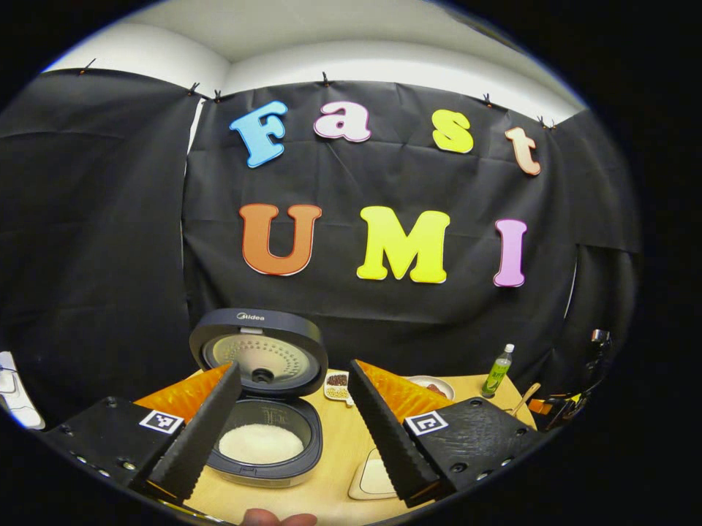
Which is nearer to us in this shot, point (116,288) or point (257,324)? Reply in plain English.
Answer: Checking point (116,288) against point (257,324), the one with less depth is point (257,324).
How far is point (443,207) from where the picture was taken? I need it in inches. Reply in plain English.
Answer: From where the picture was taken, point (443,207) is about 32.0 in away.
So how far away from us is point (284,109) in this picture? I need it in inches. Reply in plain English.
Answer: Measured from the camera, point (284,109) is 29.8 in away.
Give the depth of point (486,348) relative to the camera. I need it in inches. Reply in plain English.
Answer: Point (486,348) lies at roughly 33.3 in from the camera.
